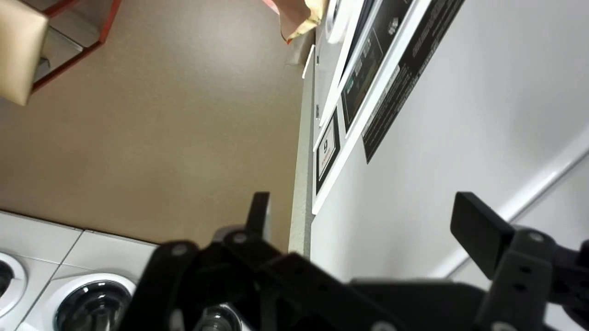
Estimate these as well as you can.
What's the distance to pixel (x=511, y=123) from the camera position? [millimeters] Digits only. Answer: 198
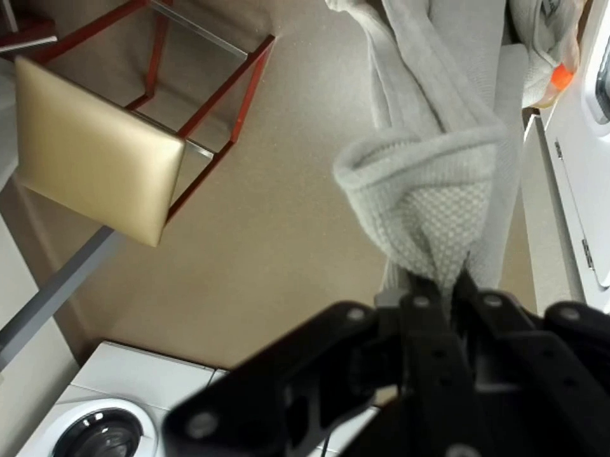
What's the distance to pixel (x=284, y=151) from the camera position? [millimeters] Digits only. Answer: 1656
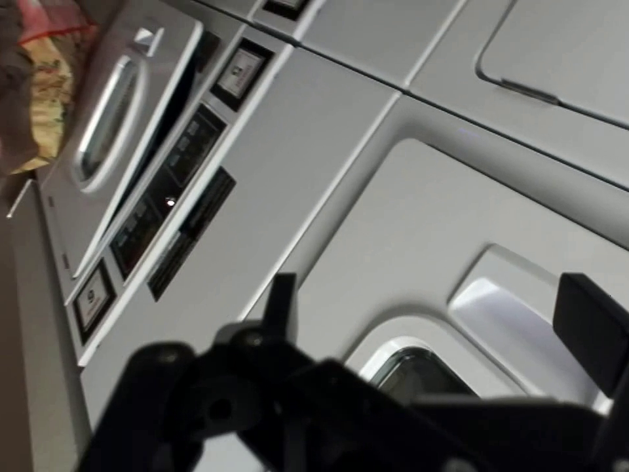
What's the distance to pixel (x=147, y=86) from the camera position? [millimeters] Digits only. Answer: 1005
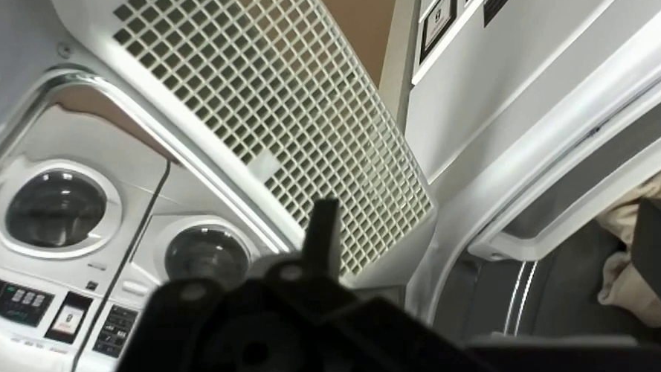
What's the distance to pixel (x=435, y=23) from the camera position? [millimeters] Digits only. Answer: 930
